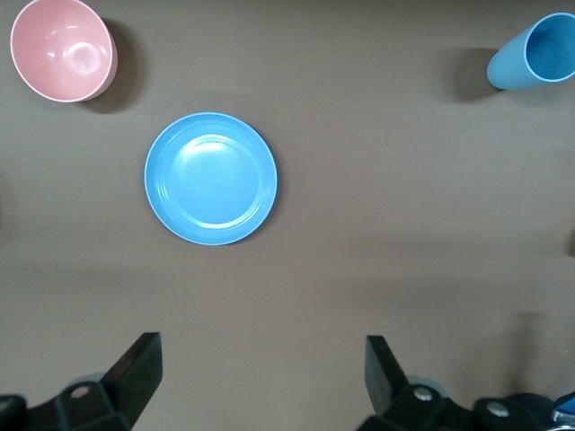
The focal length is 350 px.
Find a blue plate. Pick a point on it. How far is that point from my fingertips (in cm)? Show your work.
Where the fingertips would meet: pixel (266, 343), depth ≈ 16.4 cm
Blue plate: pixel (211, 178), depth ≈ 54.1 cm
Forward = object depth - fingertip depth = 54.1 - 16.4 = 37.7 cm
Right of the fingertips ≈ -11.1 cm
Down from the fingertips ≈ -12.0 cm
Total distance = √(forward² + right² + down²) = √(37.7² + (-11.1)² + (-12.0)²) = 41.1 cm
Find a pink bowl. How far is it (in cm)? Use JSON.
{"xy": [62, 49], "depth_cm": 50.3}
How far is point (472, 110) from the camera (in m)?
0.527
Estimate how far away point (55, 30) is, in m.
0.492
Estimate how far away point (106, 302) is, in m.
0.577
